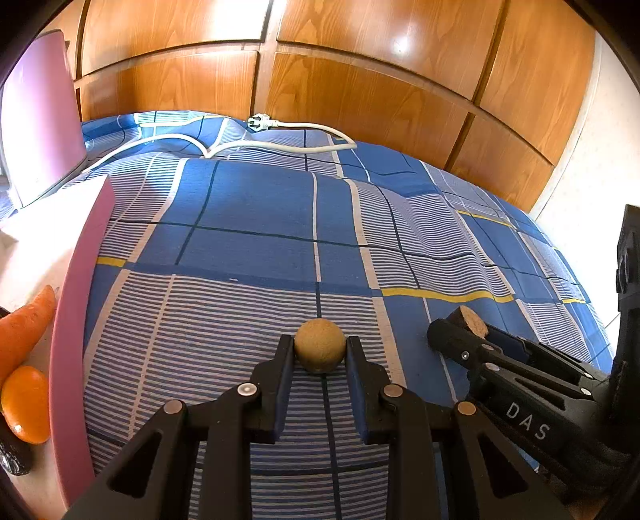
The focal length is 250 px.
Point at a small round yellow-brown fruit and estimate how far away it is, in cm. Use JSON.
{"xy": [319, 342], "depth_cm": 10.9}
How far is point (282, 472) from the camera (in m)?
0.08
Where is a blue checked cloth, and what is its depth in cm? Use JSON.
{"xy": [216, 259], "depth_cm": 15.6}
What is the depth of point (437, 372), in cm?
13.1
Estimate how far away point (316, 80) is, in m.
0.30
